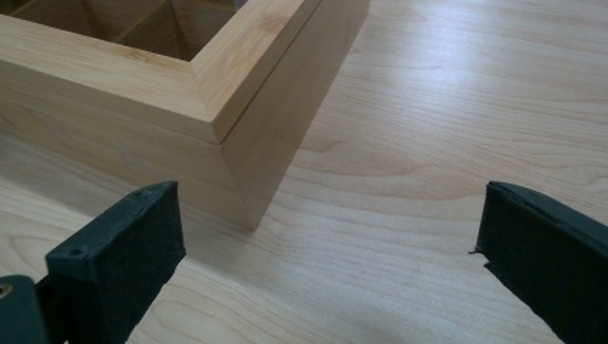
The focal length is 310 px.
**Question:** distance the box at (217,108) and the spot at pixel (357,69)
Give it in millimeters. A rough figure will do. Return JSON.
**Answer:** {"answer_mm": 161}

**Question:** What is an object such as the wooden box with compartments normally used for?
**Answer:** Storing and organising small items

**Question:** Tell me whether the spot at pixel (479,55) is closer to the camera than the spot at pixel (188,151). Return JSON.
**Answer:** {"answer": false}

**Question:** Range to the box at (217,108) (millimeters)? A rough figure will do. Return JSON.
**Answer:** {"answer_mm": 109}

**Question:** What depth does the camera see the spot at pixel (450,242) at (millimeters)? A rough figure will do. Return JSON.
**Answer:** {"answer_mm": 165}

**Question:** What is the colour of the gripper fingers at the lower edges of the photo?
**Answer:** Black or very dark green

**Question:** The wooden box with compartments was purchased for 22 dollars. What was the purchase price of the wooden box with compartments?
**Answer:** 22 dollars

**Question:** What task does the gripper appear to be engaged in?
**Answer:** Possibly approaching the wooden box

